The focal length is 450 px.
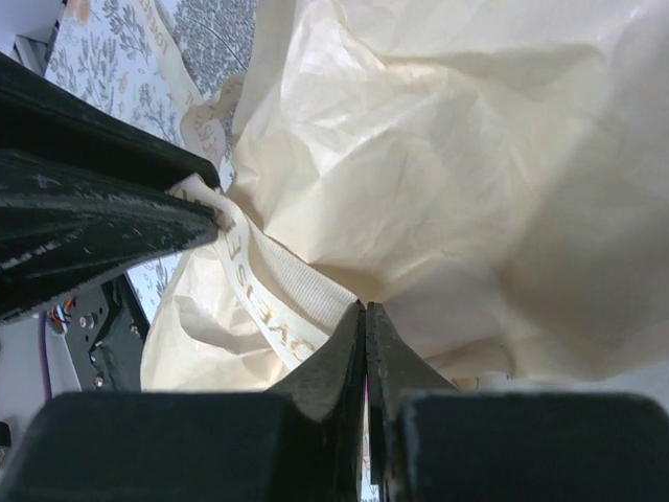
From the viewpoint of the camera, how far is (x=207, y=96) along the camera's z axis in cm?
31.4

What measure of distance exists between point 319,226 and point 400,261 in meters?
0.028

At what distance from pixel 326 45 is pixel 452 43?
0.033 m

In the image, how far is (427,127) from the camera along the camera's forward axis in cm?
11.1

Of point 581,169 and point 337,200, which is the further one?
point 337,200

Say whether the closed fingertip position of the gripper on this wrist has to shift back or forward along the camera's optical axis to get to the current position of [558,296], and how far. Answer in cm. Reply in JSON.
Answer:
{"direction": "back", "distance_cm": 2.2}

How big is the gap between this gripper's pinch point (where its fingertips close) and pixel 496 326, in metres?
0.042

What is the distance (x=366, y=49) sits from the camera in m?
0.112

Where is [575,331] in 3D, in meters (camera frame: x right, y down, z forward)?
(0.072, 0.024, 0.129)

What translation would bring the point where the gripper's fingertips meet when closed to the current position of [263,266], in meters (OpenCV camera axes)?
(-0.034, -0.015, 0.006)

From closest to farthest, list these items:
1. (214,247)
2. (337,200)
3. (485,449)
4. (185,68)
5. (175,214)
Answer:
1. (485,449)
2. (337,200)
3. (175,214)
4. (214,247)
5. (185,68)

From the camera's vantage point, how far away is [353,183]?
12.5 centimetres

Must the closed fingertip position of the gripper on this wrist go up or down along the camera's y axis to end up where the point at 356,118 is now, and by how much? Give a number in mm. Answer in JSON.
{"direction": "up", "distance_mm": 54}

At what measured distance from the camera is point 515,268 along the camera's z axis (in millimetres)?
129

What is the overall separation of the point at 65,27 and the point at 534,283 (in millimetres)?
539

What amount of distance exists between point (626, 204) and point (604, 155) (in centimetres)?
1.5

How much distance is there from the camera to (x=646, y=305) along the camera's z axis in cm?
12.0

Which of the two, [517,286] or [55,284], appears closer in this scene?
[517,286]

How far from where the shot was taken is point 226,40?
0.301 meters

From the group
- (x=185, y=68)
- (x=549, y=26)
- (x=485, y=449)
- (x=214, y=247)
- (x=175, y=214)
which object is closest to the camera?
(x=485, y=449)

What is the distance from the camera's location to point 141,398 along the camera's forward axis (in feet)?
0.113

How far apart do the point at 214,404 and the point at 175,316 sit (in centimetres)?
17.1

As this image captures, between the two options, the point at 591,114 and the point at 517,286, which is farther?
the point at 517,286

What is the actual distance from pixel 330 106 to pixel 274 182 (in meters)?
0.033

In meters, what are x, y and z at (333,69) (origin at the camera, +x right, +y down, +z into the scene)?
(0.000, -0.047, 0.118)

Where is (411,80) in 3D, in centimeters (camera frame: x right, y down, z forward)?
(1.9, -4.1, 10.8)

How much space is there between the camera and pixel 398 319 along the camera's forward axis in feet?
0.494
